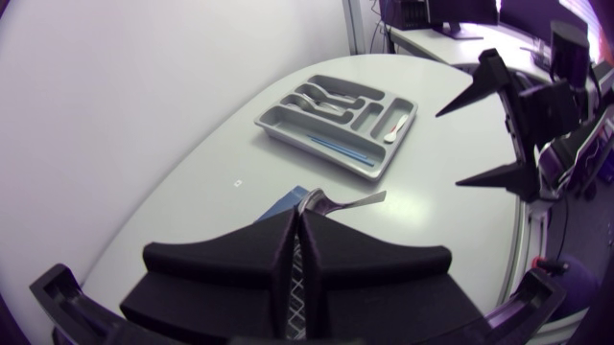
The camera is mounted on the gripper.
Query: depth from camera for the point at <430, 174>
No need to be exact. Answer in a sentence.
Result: The depth is 0.40 meters.
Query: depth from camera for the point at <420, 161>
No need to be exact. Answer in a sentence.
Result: The depth is 0.42 meters.
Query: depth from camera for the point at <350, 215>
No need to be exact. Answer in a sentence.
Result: The depth is 0.39 meters.
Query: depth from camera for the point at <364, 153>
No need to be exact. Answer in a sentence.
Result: The depth is 0.48 meters.
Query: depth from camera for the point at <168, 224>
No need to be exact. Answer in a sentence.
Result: The depth is 0.47 meters.
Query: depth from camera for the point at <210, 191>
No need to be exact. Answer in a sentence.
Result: The depth is 0.52 meters.
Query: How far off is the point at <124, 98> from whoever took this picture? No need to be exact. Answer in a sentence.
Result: It's roughly 0.44 meters from the lens.
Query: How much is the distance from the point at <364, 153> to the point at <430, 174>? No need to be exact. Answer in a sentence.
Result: They're about 0.16 meters apart.
